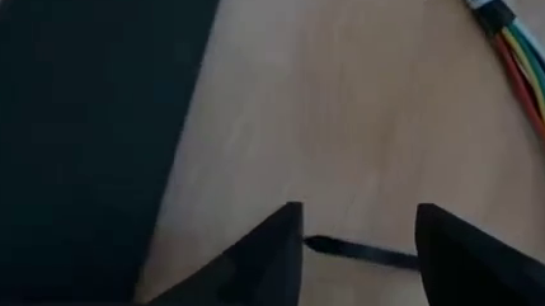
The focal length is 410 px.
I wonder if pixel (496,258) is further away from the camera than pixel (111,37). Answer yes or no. no
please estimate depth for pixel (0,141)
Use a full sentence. The range from the camera to pixel (0,141) is 4.2in.
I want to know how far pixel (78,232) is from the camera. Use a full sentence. The distance from the camera to pixel (78,232) is 4.2in.
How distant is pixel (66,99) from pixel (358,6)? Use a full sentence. The distance of pixel (358,6) from pixel (66,99) is about 4.1in.
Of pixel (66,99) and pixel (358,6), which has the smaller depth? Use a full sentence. Depth-wise, of pixel (66,99) and pixel (358,6), the nearer is pixel (66,99).
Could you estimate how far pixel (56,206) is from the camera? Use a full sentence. The range from the camera to pixel (56,206) is 4.2in.
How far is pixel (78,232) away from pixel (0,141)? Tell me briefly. Straight-line distance, pixel (78,232) to pixel (0,141): 1.1in.
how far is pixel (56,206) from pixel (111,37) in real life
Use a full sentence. The real-world distance between pixel (111,37) and pixel (56,206) is approximately 1.9in.
